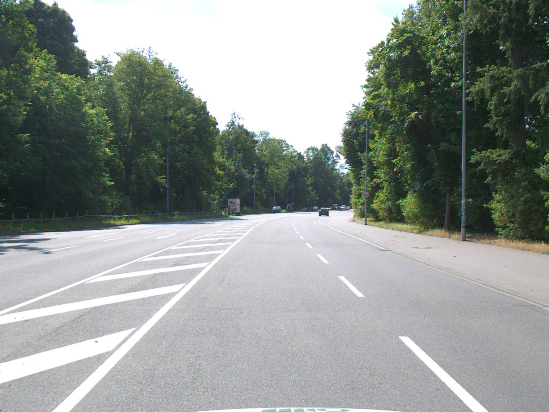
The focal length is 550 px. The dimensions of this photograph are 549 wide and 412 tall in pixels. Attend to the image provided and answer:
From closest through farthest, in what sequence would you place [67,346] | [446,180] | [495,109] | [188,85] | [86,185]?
[67,346], [495,109], [446,180], [86,185], [188,85]

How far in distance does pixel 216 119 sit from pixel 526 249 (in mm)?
59068

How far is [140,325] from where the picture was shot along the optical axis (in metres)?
7.04

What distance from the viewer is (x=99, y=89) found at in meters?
59.7

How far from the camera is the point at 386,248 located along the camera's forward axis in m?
22.4

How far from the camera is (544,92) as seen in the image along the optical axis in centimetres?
2028

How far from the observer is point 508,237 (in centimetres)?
2499

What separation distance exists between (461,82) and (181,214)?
3885cm

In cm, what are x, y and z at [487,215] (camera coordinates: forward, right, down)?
(3044, 1172, 51)

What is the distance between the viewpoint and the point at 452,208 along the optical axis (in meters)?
36.5

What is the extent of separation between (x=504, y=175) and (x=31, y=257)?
78.0ft

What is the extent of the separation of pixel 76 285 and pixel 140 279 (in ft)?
4.53

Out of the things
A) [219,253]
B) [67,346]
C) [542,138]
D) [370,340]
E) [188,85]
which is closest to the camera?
[67,346]

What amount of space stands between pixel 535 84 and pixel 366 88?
99.7ft

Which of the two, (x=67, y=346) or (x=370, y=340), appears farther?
(x=370, y=340)

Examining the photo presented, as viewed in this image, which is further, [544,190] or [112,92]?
[112,92]

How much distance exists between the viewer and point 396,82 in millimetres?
34705

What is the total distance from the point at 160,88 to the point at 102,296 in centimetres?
5060

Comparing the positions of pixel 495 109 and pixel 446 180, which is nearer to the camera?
pixel 495 109

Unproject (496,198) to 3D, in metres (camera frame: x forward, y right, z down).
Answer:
(24.76, 9.94, -0.30)

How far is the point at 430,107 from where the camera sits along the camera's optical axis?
3226cm

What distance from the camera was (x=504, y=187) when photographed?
81.3 feet

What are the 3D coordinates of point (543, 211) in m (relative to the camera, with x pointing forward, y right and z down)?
(23.64, 11.50, 0.22)
